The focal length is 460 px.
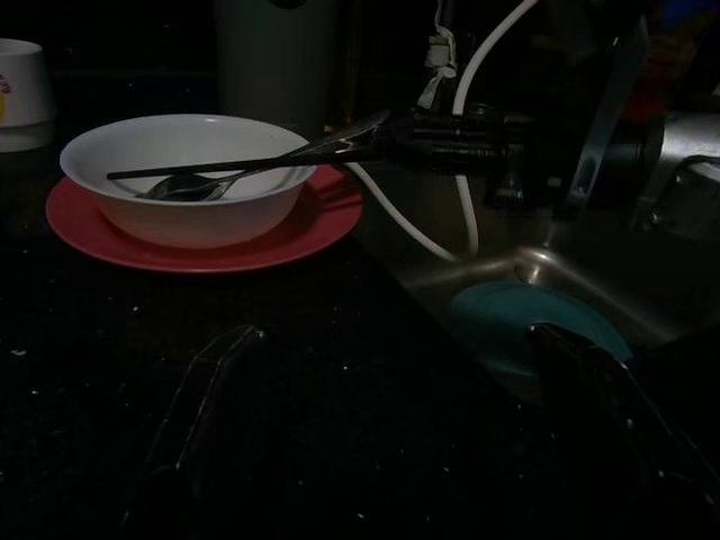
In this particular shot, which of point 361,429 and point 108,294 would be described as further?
point 108,294

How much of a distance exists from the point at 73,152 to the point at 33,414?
168mm

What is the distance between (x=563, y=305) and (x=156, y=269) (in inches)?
18.83

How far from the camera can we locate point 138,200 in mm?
239

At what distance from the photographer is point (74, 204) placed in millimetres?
300

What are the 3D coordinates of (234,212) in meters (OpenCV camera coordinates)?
(-0.071, -0.032, 0.257)

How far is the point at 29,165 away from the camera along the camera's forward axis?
0.38 meters

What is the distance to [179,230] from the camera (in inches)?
10.14

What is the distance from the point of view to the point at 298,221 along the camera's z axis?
33.3 cm

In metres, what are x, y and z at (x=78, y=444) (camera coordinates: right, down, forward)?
(-0.110, 0.069, 0.178)

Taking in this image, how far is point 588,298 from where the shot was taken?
67.1 centimetres

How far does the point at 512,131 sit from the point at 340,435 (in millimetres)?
178

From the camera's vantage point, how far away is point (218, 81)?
0.45m

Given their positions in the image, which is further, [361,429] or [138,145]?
[138,145]

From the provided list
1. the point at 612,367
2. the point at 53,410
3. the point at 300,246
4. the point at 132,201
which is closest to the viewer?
the point at 612,367

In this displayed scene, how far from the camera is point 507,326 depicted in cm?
52.0

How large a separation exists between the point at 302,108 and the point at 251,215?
22.6cm

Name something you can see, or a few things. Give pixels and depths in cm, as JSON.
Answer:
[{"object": "spoon", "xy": [185, 185], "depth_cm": 29.6}]
